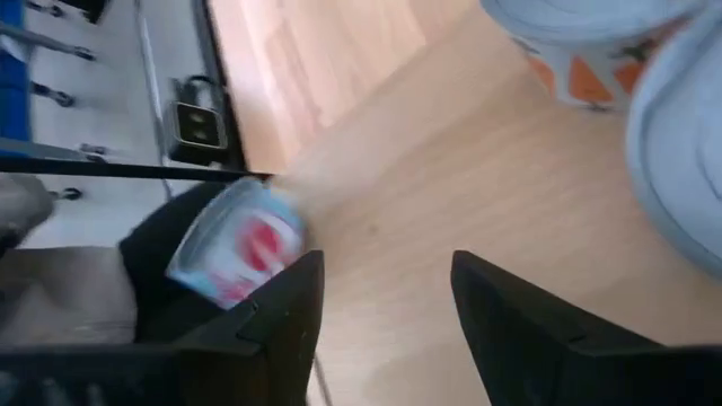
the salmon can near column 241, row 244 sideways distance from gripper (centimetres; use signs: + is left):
7.3
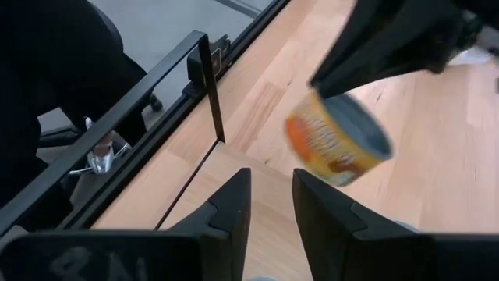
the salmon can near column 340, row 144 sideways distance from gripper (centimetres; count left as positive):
-4.0
